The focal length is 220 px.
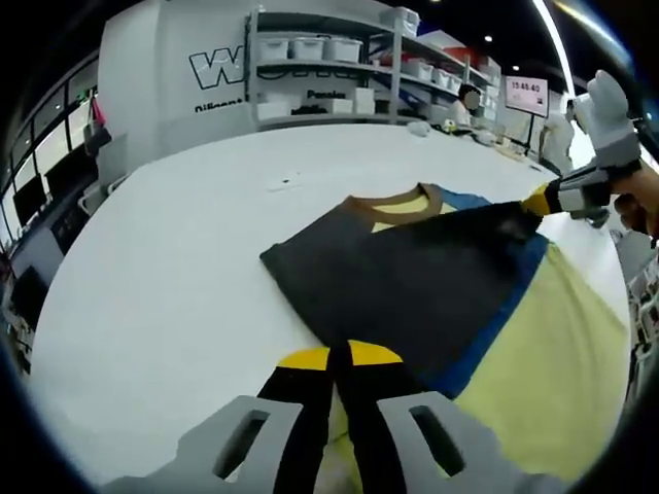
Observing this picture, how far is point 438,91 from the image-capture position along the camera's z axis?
2.72 meters

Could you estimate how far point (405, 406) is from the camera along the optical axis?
0.176 ft

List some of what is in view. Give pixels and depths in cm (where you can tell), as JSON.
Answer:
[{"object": "brown collar", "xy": [396, 200], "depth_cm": 26.8}, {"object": "white table", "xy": [175, 257], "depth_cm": 18.0}, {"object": "screen", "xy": [526, 95]}, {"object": "garment", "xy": [412, 278], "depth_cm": 15.9}]

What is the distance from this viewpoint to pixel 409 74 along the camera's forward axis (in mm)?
2074

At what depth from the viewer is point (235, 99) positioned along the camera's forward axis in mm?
1767

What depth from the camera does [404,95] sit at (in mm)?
2654

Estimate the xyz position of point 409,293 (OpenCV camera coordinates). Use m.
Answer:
(0.054, 0.034, 0.147)

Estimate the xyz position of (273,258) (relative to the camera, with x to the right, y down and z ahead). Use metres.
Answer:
(-0.049, 0.010, 0.170)

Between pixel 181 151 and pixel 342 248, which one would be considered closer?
pixel 342 248

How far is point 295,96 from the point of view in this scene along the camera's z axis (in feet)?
5.90

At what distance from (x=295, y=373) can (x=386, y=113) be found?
2685 millimetres

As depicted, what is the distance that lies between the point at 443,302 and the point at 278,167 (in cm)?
35.1

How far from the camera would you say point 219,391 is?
0.09m

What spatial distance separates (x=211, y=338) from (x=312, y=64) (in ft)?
7.08

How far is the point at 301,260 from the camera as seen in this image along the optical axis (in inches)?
6.62

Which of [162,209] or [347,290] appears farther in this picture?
[162,209]
